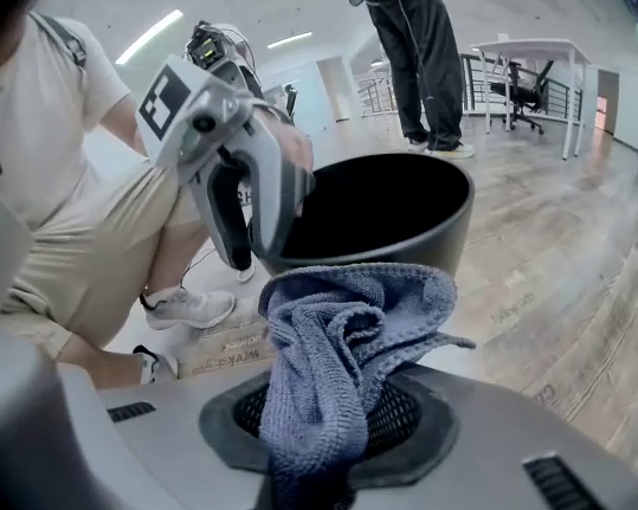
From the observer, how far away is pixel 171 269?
387 mm

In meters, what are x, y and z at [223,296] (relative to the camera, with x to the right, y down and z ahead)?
(-0.286, 0.120, 0.492)

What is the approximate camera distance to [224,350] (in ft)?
1.252

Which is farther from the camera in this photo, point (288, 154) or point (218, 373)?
point (218, 373)

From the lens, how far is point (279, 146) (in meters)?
0.119

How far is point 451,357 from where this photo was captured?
0.712 ft

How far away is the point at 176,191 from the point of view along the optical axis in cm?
30.8

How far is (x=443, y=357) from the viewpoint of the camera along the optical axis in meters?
0.223

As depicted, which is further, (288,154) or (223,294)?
(223,294)

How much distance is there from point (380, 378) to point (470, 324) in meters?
0.307

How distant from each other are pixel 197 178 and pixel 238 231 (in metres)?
0.068

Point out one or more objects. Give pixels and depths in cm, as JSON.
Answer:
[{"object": "crumpled blue-grey cloth", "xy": [339, 334], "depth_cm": 7.9}]

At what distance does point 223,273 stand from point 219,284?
5.4 cm

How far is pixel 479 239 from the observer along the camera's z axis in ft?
1.167

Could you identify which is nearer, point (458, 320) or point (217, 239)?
point (217, 239)

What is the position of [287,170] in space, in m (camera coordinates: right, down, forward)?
(-0.023, -0.060, 0.123)

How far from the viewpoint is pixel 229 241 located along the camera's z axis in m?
0.150

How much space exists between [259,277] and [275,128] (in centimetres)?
47.7
